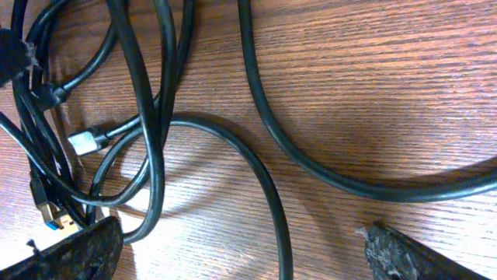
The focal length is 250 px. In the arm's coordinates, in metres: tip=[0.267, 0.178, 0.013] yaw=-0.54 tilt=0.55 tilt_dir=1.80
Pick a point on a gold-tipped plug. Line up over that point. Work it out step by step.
Gold-tipped plug: pixel (47, 214)
Where the gripper would land: (267, 212)
Gap right in the image ≈ -0.143 m
Gap up in the image ≈ -0.017 m
Image right, in the arm's axes = (cos(yaw), sin(yaw)) = (cos(-0.54), sin(-0.54)) = (0.858, -0.514)
Image up, in the arm's axes = (-sin(yaw), cos(yaw)) = (0.514, 0.858)
Move = gap right × image right + gap up × image up = -0.143 × (0.858, -0.514) + (-0.017) × (0.514, 0.858) = (-0.131, 0.059) m
Target = tip + move = (0.267, 0.178) + (-0.131, 0.059) = (0.136, 0.237) m
Length of the move = √((-0.131)² + 0.059²) = 0.144 m
Lined up already (within 0.02 m)? 0.144 ≥ 0.02, so no
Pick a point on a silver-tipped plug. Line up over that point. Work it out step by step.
Silver-tipped plug: pixel (84, 141)
Where the gripper would land: (267, 212)
Gap right in the image ≈ -0.118 m
Gap up in the image ≈ 0.030 m
Image right, in the arm's axes = (cos(yaw), sin(yaw)) = (cos(-0.54), sin(-0.54)) = (0.858, -0.514)
Image up, in the arm's axes = (-sin(yaw), cos(yaw)) = (0.514, 0.858)
Move = gap right × image right + gap up × image up = -0.118 × (0.858, -0.514) + 0.030 × (0.514, 0.858) = (-0.086, 0.086) m
Target = tip + move = (0.267, 0.178) + (-0.086, 0.086) = (0.181, 0.264) m
Length of the move = √((-0.086)² + 0.086²) = 0.122 m
Lined up already (within 0.02 m)? 0.122 ≥ 0.02, so no
